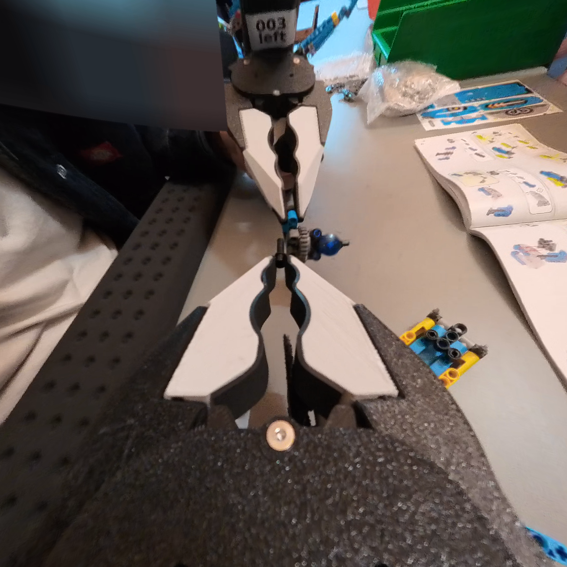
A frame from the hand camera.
So how far away from us is the spot at pixel (411, 362) in this picture (cm)?
Answer:
7.2 centimeters
What distance separates the spot at pixel (149, 261) from the camera (cm)?
Answer:
25.2 centimeters
If you measured from the camera, would the green box at (475, 40) or the spot at pixel (442, 345) be closer?
Answer:
The spot at pixel (442, 345)
Could you tell me how far apart the spot at pixel (149, 261) and the spot at pixel (411, 362) really are (cm)?
Answer:
25.9 centimeters
Find the depth of the spot at pixel (431, 152). (Unit: cm)
Answer:
31.0 centimeters
